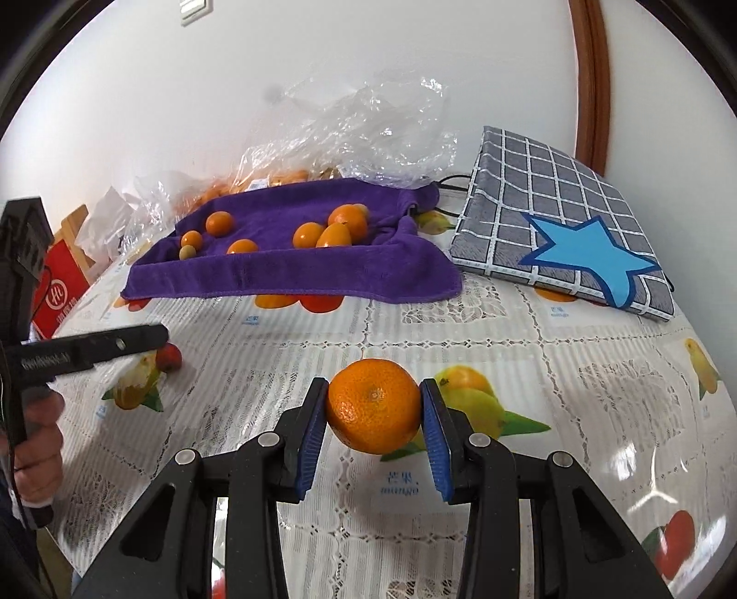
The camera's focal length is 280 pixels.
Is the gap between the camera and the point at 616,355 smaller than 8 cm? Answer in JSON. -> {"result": false}
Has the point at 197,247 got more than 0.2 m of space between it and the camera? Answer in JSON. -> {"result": true}
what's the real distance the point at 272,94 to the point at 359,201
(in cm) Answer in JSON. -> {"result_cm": 35.0}
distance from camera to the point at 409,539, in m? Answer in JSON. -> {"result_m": 0.096}
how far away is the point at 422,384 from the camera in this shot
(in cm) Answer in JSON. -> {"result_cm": 11.2}
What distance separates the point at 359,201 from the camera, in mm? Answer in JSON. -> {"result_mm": 363}
